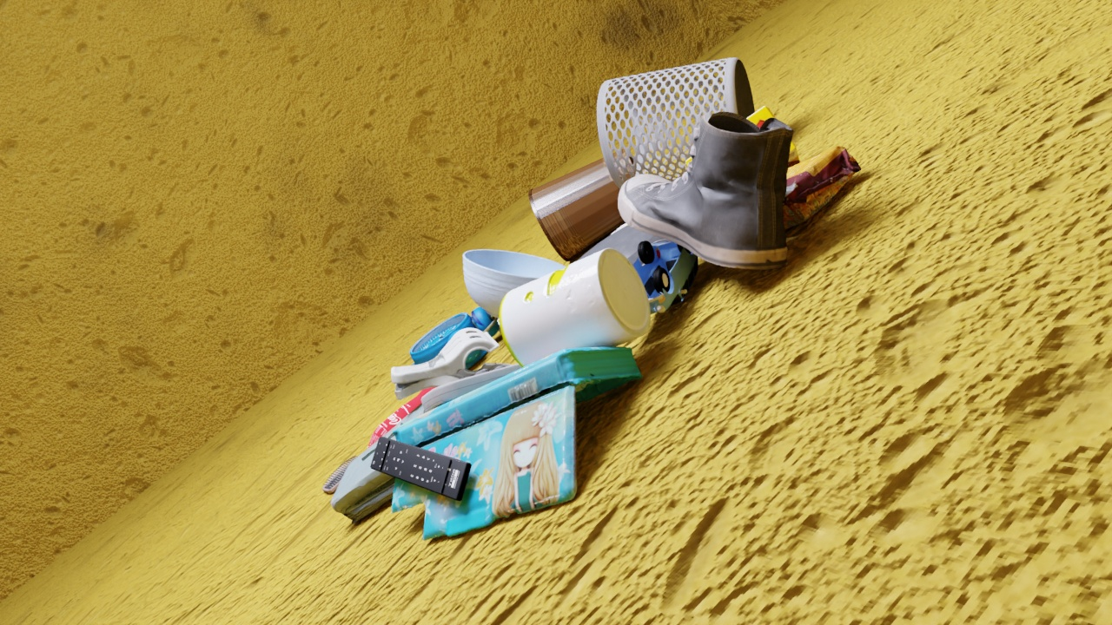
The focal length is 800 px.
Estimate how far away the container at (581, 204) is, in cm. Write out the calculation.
Edges: (540, 226), (618, 187)
Real span ≈ 14.0 cm
Apparent span = √((618 − 540)² + (226 − 187)²) = 87 px
Distance from the camera = focal length × real span ÷ apparent span = 800 × 14.0 ÷ 87 = 128.7 cm
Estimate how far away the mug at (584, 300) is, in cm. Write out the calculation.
Edges: (505, 341), (643, 285)
Real span ≈ 13.0 cm
Apparent span = √((643 − 505)² + (341 − 285)²) = 149 px
Distance from the camera = focal length × real span ÷ apparent span = 800 × 13.0 ÷ 149 = 69.8 cm
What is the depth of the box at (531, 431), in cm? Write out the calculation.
Edges: (393, 485), (638, 377)
Real span ≈ 22.3 cm
Apparent span = √((638 − 393)² + (485 − 377)²) = 268 px
Distance from the camera = focal length × real span ÷ apparent span = 800 × 22.3 ÷ 268 = 66.6 cm
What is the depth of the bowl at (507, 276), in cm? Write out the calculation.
Edges: (462, 267), (563, 267)
Real span ≈ 13.9 cm
Apparent span = 563 − 462 = 101 px
Distance from the camera = focal length × real span ÷ apparent span = 800 × 13.9 ÷ 101 = 110.1 cm
